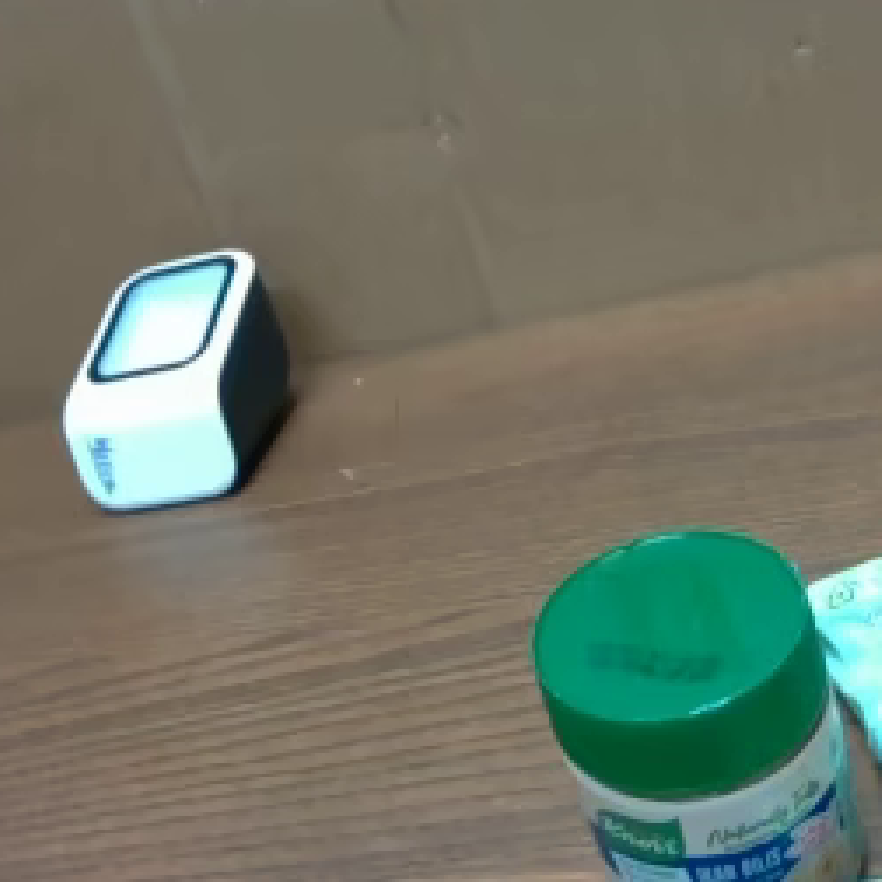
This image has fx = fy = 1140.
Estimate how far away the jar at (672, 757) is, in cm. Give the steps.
True size ≈ 6.1 cm
Edges: (581, 785), (839, 707)
Apparent size = √((839 - 581)² + (785 - 707)²) = 270 px
Depth = focal length · true size / apparent size = 1140 · 6.1 / 270 = 25.8 cm
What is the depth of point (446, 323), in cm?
67.1
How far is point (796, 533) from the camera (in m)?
0.413
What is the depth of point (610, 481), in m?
0.481
